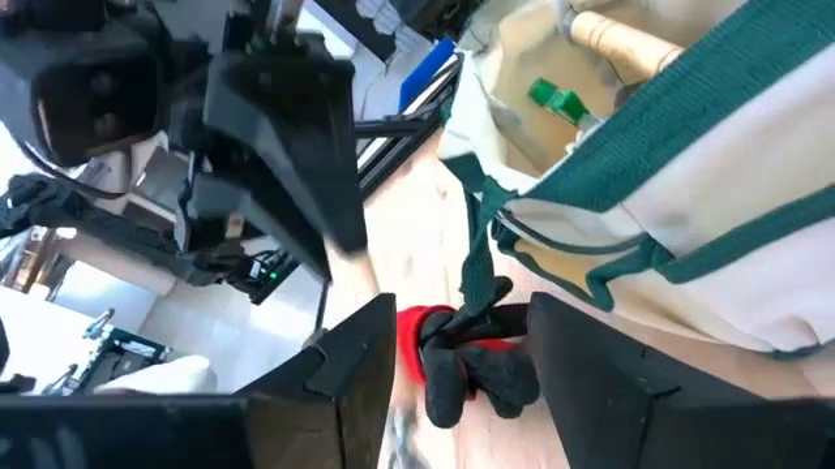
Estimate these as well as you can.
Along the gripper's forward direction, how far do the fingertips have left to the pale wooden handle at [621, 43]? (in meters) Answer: 0.128 meters
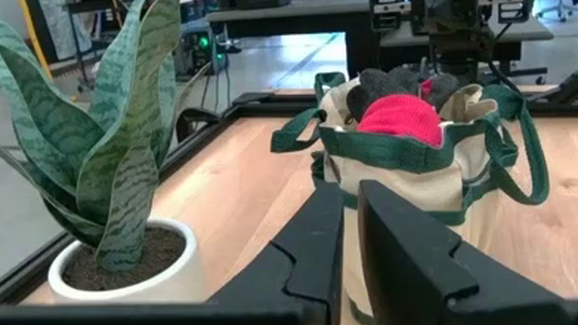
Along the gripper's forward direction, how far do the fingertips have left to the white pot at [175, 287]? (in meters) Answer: 0.144 meters
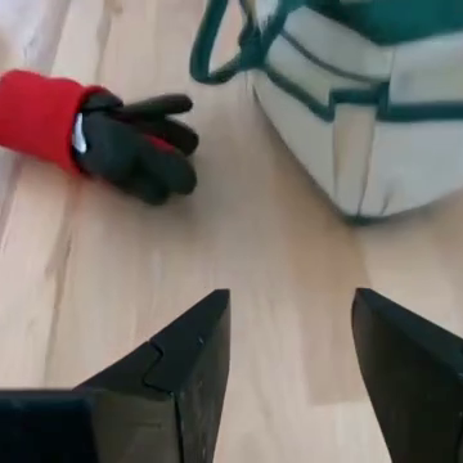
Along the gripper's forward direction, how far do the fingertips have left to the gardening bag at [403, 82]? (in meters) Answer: 0.099 meters
